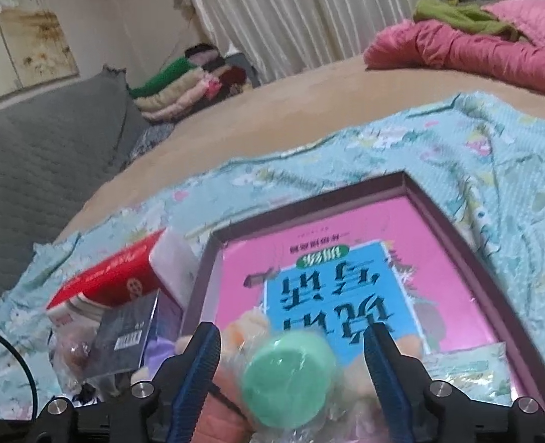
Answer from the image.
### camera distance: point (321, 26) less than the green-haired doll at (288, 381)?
No

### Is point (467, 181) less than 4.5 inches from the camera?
No

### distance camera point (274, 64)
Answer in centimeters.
About 256.7 centimeters

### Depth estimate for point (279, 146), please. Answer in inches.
About 24.4 inches

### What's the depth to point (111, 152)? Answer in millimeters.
About 1368 millimeters

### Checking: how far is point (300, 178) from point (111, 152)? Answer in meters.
About 1.277 meters

